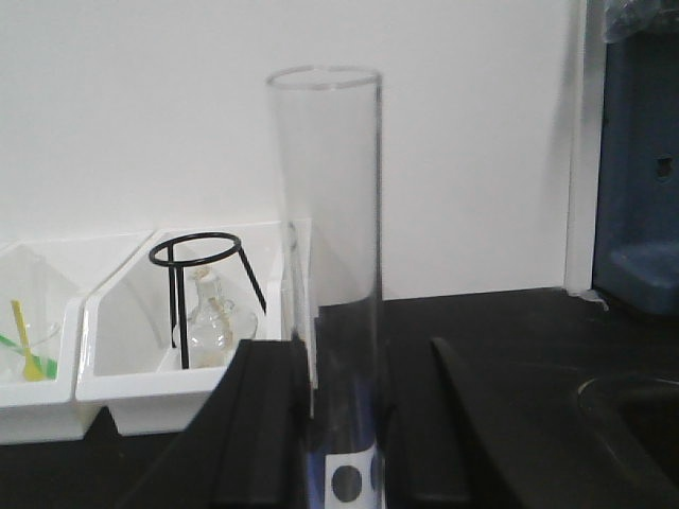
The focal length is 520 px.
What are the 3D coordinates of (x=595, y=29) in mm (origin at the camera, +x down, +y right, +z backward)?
(-209, 259, -523)

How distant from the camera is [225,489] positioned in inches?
2.68

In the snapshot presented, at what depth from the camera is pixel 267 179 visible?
0.584 metres

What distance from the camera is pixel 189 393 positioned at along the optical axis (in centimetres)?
39.5

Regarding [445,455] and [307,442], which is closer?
[445,455]

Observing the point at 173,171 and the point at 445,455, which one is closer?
the point at 445,455

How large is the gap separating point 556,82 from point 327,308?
0.540m

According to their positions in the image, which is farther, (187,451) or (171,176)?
(171,176)

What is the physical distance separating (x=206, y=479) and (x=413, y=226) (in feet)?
1.794

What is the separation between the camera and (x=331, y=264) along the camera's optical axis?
3.93 inches

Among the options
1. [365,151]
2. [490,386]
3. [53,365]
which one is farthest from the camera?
[53,365]

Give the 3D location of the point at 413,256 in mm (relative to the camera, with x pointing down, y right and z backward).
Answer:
(21, 90, -616)

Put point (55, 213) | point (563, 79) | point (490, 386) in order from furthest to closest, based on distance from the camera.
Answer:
1. point (55, 213)
2. point (563, 79)
3. point (490, 386)

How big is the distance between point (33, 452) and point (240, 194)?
309 millimetres

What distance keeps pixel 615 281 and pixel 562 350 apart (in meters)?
0.123

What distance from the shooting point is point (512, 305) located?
59.1 centimetres

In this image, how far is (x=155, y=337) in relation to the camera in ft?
1.704

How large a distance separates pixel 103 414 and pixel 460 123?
452mm

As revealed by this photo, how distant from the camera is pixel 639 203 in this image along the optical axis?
56.6cm

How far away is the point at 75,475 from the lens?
0.396 metres

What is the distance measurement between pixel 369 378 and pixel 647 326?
525 mm

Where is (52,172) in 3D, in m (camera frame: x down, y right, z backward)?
(-0.073, -0.313, -0.579)

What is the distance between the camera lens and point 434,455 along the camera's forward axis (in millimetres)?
77
